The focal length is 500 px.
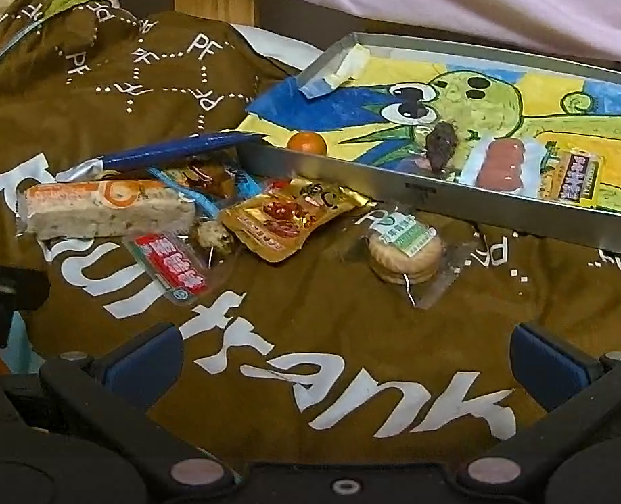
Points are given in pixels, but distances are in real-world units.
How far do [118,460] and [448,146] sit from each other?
15.40 inches

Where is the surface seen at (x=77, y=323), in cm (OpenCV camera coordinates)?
(-13.1, 4.2, 26.2)

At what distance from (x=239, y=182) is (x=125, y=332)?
0.183 metres

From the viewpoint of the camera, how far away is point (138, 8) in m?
0.623

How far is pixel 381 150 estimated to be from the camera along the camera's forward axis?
0.430 metres

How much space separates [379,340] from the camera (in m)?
0.285

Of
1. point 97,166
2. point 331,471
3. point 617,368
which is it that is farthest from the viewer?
point 97,166

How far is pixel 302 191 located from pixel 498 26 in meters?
0.305

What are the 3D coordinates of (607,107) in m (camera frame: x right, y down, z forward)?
(0.300, -0.143, 0.435)

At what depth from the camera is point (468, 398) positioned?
8.95 inches

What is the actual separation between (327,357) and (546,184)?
0.696 feet

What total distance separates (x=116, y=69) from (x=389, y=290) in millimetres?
362

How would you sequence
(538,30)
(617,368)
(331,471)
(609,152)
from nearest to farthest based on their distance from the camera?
1. (331,471)
2. (617,368)
3. (609,152)
4. (538,30)

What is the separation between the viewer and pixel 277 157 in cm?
40.3

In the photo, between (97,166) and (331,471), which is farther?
(97,166)

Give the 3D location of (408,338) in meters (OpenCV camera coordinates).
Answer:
(0.056, 0.051, 0.285)

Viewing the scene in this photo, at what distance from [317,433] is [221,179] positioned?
23.3 centimetres

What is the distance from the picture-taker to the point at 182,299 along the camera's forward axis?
30.8 centimetres

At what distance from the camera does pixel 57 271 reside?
0.297m

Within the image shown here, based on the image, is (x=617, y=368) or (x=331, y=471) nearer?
(x=331, y=471)

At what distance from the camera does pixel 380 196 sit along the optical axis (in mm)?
378

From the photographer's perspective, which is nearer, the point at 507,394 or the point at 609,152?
the point at 507,394

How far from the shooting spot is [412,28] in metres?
0.540
